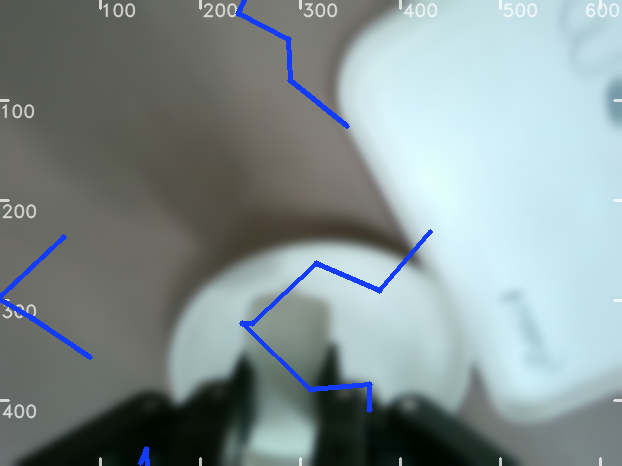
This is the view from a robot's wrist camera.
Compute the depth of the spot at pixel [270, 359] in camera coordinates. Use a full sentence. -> The camera is separated from the spot at pixel [270, 359] by 0.134 m.
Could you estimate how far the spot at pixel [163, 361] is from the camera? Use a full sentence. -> Measured from the camera, the spot at pixel [163, 361] is 0.268 m away.
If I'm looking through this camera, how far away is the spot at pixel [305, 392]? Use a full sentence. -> The distance between the lens and the spot at pixel [305, 392] is 0.132 m.
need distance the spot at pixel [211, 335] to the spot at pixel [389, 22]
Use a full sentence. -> Taking depth into account, the spot at pixel [211, 335] and the spot at pixel [389, 22] are 0.210 m apart.
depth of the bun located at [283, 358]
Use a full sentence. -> The scene depth at the bun located at [283, 358] is 0.134 m.
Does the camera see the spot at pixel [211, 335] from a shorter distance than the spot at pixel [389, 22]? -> no
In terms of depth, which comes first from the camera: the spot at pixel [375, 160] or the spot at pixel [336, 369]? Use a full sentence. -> Of the spot at pixel [336, 369] and the spot at pixel [375, 160], the one nearer the lens is the spot at pixel [336, 369].
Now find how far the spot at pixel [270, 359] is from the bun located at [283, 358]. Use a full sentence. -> distance from the bun located at [283, 358] to the spot at pixel [270, 359] is roughly 0.005 m
